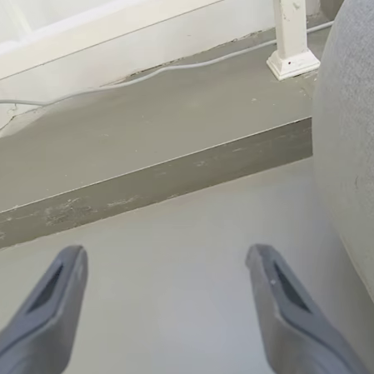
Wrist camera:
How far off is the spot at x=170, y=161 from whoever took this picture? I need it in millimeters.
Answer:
I'd say 617 mm.
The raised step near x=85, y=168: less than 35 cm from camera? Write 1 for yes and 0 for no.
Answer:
0
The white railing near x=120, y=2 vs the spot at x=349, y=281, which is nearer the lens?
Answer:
The spot at x=349, y=281, by the look of it.
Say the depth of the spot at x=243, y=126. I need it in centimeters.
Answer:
The depth is 62.6 cm.
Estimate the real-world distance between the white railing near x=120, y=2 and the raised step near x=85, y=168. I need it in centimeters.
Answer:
roughly 25.1 cm
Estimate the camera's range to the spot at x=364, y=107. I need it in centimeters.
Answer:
Approximately 28.8 cm.
